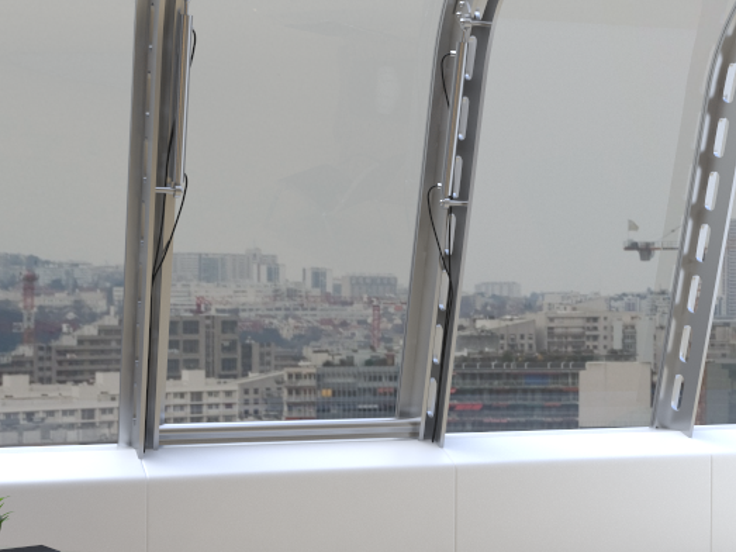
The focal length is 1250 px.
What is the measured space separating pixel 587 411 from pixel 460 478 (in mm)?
1143

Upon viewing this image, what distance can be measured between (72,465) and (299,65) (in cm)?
217

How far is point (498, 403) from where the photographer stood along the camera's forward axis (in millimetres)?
6905

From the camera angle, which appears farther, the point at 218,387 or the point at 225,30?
the point at 218,387

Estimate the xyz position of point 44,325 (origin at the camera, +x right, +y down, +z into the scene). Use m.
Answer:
(-1.53, 0.24, 6.05)

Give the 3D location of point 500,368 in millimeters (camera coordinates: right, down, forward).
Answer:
(731, 510, 6852)

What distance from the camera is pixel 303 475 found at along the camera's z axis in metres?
6.06

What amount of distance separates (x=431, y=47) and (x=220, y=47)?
105 cm

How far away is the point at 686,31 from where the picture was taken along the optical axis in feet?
21.7

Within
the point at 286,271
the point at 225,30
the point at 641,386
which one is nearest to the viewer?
the point at 225,30

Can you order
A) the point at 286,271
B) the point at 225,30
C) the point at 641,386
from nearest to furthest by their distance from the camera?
the point at 225,30, the point at 286,271, the point at 641,386

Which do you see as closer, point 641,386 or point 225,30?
point 225,30

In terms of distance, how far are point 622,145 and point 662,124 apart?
258mm

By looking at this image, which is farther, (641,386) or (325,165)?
(641,386)

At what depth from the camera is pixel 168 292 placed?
6.14 meters

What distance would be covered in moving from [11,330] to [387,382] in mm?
1915

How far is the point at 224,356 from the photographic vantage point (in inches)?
250

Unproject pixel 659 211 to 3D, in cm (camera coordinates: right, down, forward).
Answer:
(163, -36, 690)

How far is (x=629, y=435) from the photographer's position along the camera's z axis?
6920 mm

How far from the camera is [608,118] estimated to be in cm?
666

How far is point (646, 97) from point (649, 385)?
167 centimetres

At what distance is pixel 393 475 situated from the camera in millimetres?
6196

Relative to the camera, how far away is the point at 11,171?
5831mm
